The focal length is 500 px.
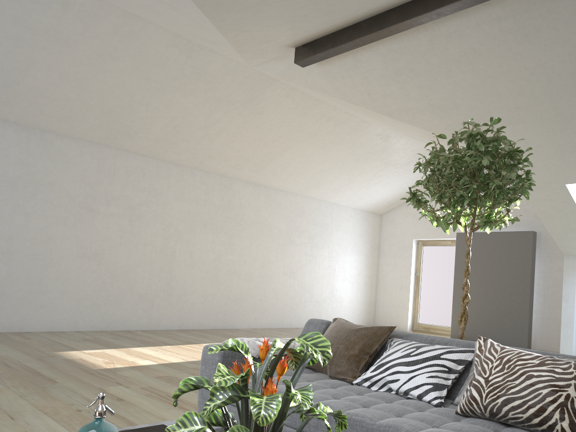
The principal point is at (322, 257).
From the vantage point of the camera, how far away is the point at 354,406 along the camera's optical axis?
2172 millimetres

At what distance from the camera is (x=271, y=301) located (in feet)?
32.5

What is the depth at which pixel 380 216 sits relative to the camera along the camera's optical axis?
1240 centimetres

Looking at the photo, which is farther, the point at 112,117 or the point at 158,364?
the point at 112,117

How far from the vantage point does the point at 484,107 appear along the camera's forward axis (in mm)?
5790

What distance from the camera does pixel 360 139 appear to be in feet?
28.8

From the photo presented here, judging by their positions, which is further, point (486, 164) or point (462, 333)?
point (462, 333)

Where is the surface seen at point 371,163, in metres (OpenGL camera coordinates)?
(0.96, 1.82, -9.75)

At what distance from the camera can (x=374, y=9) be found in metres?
4.77

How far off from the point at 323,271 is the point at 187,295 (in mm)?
3386

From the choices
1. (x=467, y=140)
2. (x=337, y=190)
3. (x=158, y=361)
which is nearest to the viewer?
(x=467, y=140)

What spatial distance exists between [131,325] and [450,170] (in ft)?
20.7

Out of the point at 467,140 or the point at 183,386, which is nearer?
the point at 183,386

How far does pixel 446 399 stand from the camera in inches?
95.9

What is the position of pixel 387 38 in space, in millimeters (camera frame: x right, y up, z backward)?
(688, 2327, -5308)

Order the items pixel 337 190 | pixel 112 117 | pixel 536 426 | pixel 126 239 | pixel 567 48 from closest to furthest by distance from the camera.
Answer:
pixel 536 426
pixel 567 48
pixel 112 117
pixel 126 239
pixel 337 190

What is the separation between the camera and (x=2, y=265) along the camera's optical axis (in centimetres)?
656

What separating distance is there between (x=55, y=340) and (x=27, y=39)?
3499 millimetres

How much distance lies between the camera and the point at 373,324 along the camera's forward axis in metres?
12.3

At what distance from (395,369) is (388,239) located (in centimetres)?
985

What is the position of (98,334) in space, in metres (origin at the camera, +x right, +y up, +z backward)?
(-3.14, -1.09, -7.01)

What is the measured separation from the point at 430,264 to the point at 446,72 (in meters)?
6.58

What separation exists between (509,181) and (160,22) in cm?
428
